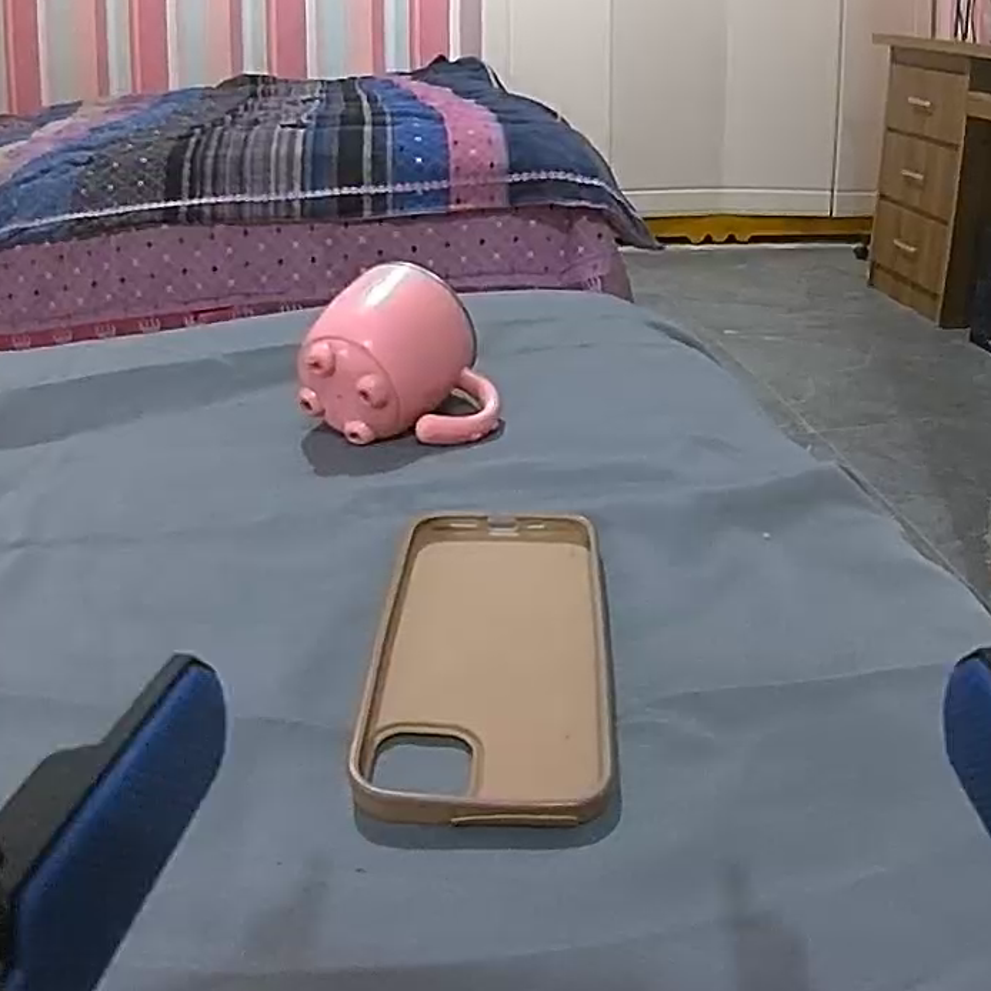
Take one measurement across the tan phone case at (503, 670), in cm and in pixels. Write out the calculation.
Actual size: about 7.9 cm
Edge pixels: (370, 669), (611, 672)
Size in the image = sqrt((611 - 370)^2 + (672 - 669)^2) = 241 px
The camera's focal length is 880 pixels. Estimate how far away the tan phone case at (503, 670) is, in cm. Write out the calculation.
Depth = focal length * actual size / size in the image = 880 * 7.9 / 241 = 28.8 cm
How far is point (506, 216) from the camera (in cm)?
129.5
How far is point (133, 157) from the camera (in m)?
1.23
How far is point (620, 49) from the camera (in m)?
2.58
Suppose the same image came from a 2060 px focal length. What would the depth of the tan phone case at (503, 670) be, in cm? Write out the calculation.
Depth = focal length * actual size / size in the image = 2060 * 7.9 / 241 = 67.5 cm
